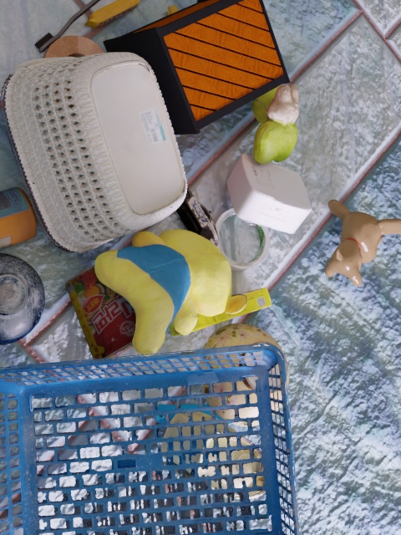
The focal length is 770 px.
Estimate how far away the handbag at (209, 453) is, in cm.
98.8
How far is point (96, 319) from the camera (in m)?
0.924
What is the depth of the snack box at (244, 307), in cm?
107.5
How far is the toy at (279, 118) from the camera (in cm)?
110.1
